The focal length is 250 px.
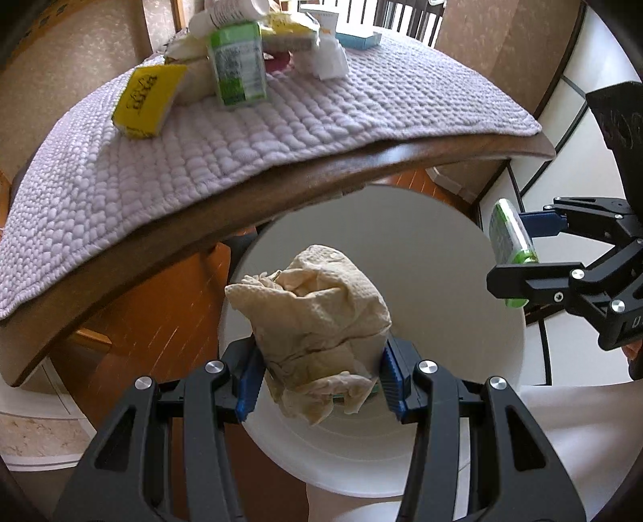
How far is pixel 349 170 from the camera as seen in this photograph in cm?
12.4

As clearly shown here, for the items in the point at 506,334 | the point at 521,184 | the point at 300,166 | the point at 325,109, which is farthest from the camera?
the point at 521,184

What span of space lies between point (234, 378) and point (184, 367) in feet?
3.223

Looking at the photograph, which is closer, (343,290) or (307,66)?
(343,290)

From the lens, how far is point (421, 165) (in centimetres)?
13.7

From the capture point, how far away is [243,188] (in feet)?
0.372

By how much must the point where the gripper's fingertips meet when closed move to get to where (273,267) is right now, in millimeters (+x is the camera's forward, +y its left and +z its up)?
(58, 35, 32)

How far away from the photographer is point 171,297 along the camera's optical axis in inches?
36.45

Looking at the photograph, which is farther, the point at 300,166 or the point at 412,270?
the point at 412,270

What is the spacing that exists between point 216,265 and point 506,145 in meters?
1.058

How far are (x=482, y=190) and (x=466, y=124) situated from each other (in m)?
1.292

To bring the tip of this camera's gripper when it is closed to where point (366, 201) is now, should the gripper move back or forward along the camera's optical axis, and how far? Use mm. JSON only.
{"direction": "forward", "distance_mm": 80}

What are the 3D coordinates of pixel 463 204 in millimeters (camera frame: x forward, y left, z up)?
(1232, -833, 344)

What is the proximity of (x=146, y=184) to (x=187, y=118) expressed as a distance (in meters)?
0.064

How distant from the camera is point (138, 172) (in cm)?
11.2

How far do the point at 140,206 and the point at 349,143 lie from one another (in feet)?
0.388

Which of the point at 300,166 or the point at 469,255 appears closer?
the point at 300,166

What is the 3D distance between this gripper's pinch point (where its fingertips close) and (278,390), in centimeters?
4.8

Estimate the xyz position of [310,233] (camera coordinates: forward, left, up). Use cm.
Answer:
(20.0, 0.7, 2.4)

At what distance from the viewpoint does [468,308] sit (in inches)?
8.80

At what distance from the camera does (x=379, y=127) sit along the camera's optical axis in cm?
13.3

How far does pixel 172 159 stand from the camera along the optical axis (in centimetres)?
11.6

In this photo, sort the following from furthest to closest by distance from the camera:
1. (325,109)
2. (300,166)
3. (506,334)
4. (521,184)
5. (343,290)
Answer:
(521,184)
(506,334)
(325,109)
(300,166)
(343,290)

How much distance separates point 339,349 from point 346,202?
0.154m

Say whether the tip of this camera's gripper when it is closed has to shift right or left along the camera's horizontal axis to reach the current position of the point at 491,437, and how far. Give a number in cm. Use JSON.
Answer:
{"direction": "right", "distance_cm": 4.9}

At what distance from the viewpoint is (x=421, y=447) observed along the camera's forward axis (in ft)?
0.152

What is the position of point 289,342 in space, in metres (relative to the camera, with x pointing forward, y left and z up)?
(0.075, 0.009, -0.025)
